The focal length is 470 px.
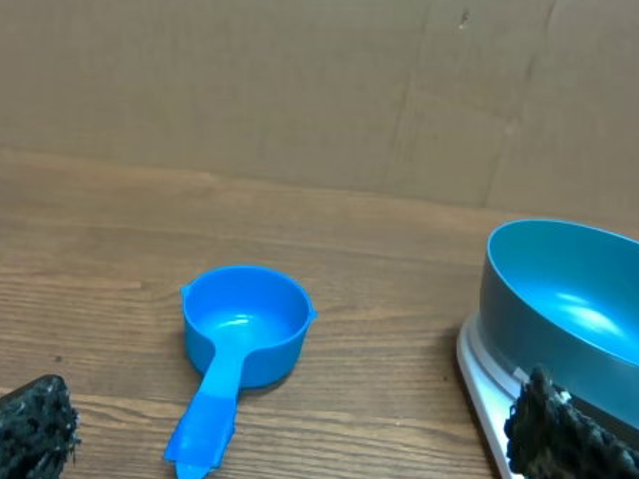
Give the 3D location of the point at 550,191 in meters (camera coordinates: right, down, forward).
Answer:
(0.321, -0.067, 0.657)

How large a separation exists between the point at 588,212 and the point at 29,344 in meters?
0.696

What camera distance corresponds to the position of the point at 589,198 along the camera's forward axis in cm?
66.7

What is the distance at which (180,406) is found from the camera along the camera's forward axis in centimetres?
29.2

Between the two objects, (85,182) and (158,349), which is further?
(85,182)

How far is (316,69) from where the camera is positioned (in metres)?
0.563

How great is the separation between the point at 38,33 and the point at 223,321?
43.4 centimetres

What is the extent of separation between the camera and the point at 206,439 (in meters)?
0.221

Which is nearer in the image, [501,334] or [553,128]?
[501,334]

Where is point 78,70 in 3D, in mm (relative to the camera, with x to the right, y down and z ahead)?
(-291, -203, 548)

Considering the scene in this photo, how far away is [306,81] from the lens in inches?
22.40

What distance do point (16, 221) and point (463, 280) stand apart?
0.444 metres

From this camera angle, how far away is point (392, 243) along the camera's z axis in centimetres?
52.1

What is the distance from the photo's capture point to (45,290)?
363 mm

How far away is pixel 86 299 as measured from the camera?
0.363 m

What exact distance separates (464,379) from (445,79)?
1.263 ft

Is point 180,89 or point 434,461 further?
point 180,89
